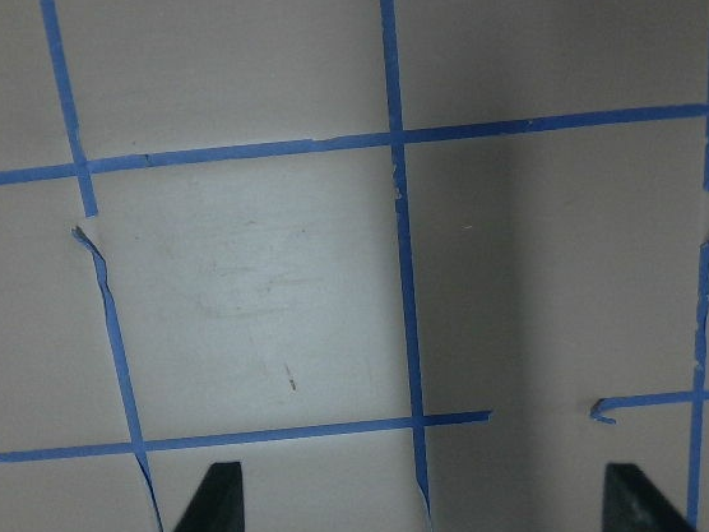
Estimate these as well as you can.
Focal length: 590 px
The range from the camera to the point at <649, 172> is 45.2 cm.
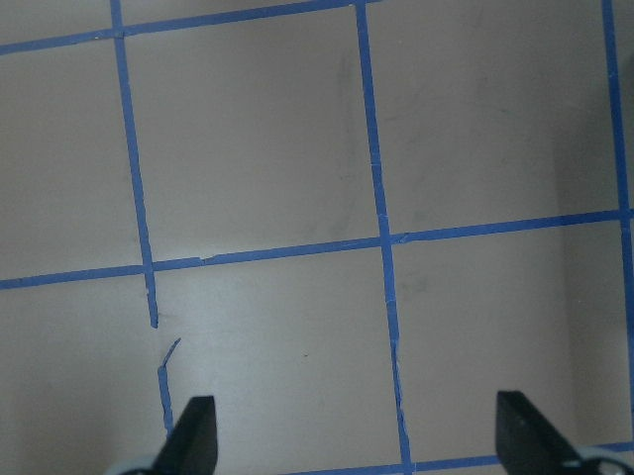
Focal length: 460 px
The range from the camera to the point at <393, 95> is 45.7 cm.
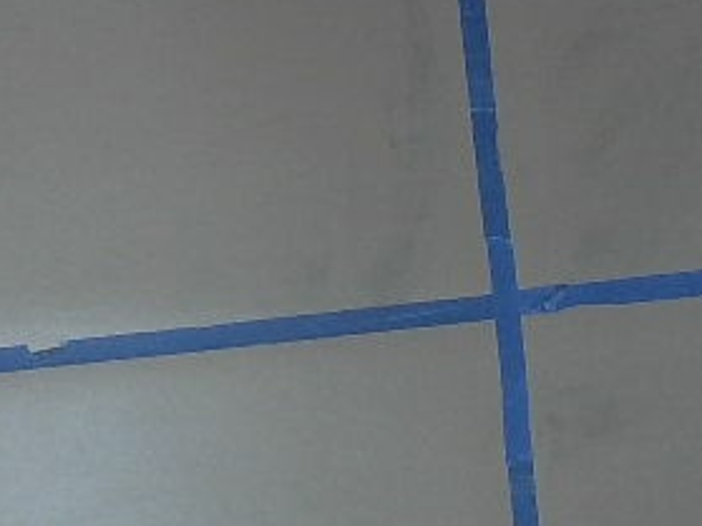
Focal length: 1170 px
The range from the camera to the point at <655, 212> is 45.9 cm.
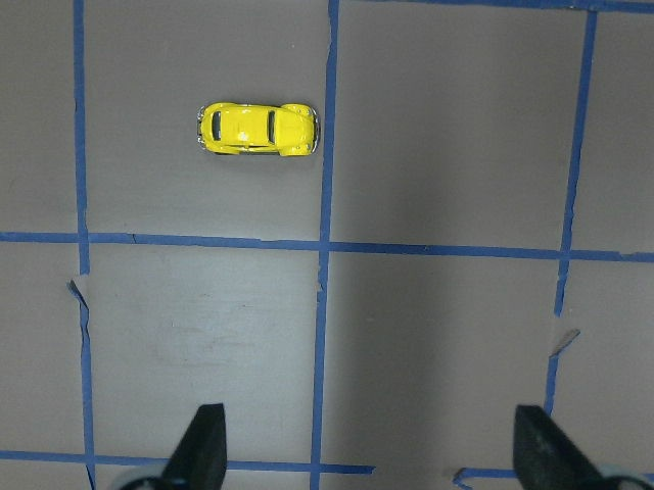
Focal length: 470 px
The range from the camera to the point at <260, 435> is 47.8 cm.
